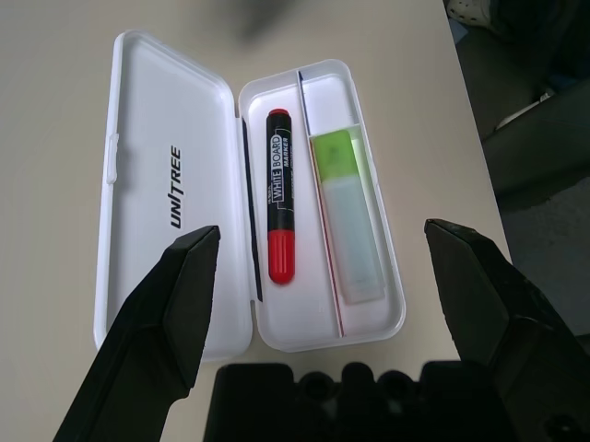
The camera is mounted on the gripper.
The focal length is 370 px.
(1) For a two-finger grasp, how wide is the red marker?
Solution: About 0.017 m
